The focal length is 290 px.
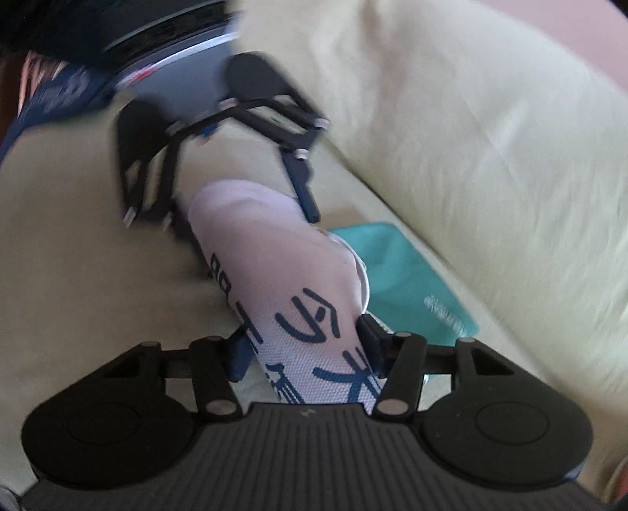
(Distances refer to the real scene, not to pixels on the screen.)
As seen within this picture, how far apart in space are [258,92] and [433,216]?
313 mm

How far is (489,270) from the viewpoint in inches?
13.58

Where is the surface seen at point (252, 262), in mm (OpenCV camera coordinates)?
(-28, 0, 132)

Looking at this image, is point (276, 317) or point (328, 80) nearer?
point (276, 317)

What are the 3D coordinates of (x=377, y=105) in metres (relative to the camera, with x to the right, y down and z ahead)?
(0.106, -0.263, 0.435)

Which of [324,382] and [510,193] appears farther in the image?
[510,193]

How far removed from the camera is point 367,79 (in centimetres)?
43.6

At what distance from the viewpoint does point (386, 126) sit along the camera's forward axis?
1.419ft

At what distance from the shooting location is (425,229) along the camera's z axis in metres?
0.412

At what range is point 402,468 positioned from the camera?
0.041 meters

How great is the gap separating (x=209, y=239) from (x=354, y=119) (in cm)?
42.5

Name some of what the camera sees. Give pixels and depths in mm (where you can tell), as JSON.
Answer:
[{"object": "flat teal bag", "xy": [408, 275]}, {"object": "back cushion", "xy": [471, 138], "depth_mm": 330}]

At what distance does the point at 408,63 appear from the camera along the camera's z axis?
1.225 feet

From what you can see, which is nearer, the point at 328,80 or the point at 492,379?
the point at 492,379

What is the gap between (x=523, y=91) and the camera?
260 millimetres

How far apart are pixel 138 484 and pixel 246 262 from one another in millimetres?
108

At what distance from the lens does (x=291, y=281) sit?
0.126 meters

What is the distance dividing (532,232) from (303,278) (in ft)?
1.074
